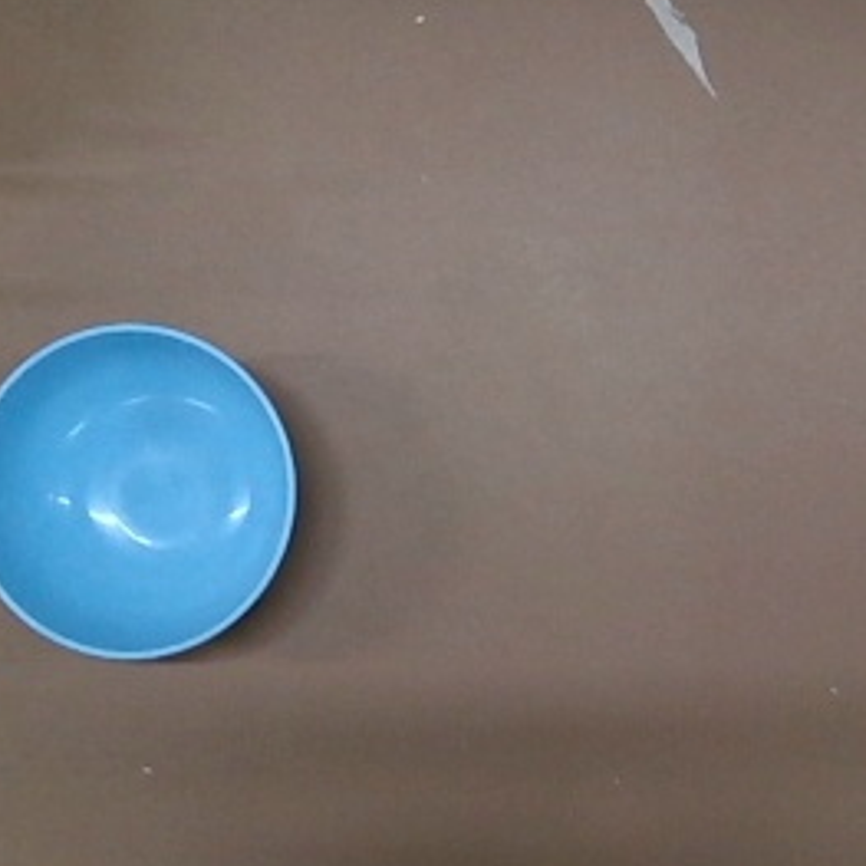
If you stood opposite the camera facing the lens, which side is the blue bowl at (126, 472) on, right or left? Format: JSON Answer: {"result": "right"}
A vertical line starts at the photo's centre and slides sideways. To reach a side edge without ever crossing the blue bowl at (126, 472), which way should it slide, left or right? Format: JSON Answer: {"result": "right"}
